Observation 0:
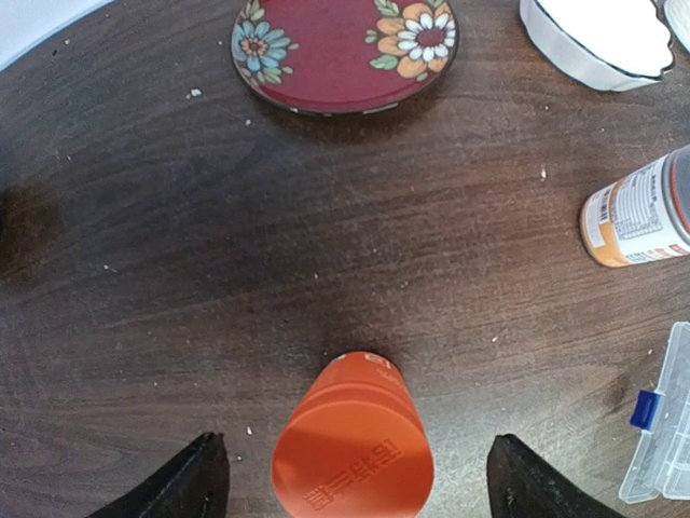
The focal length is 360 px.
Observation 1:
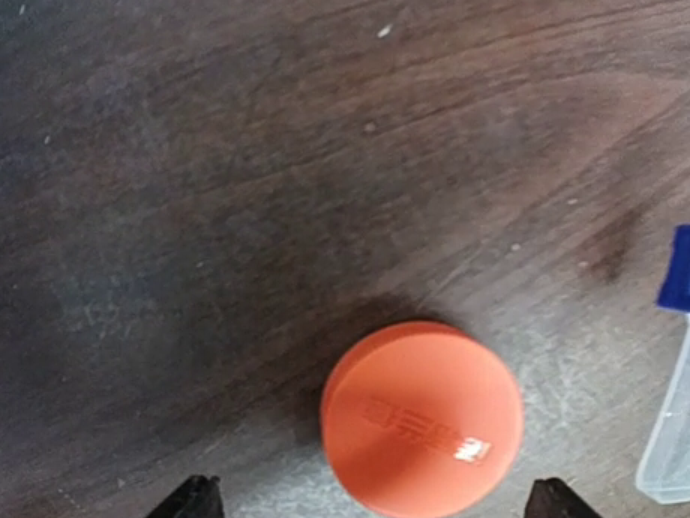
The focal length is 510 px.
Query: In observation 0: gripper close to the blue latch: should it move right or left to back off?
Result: left
